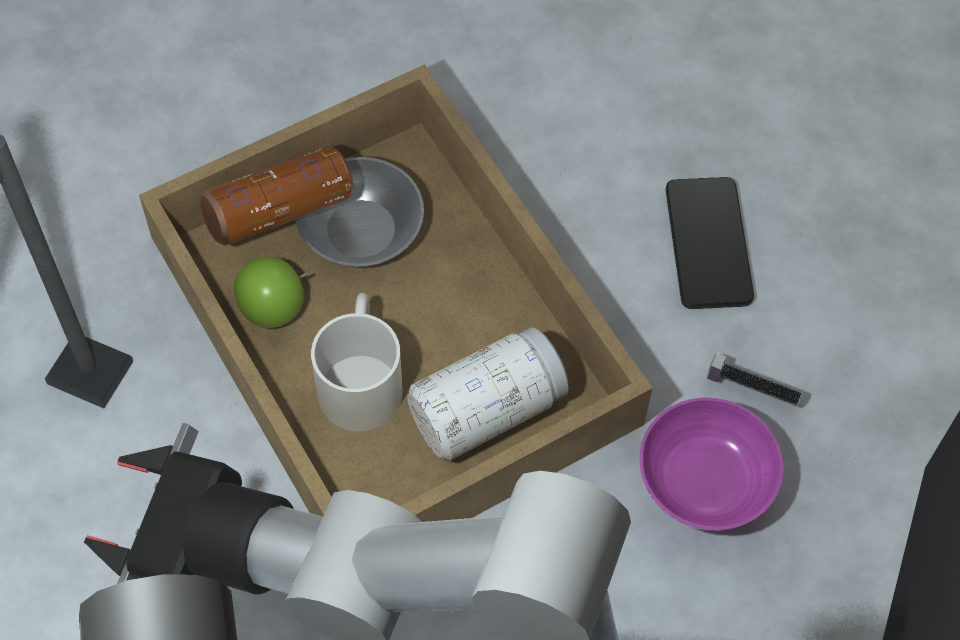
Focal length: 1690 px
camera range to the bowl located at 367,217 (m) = 1.62
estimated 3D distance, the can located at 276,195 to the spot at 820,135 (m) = 0.55
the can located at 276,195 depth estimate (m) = 1.53
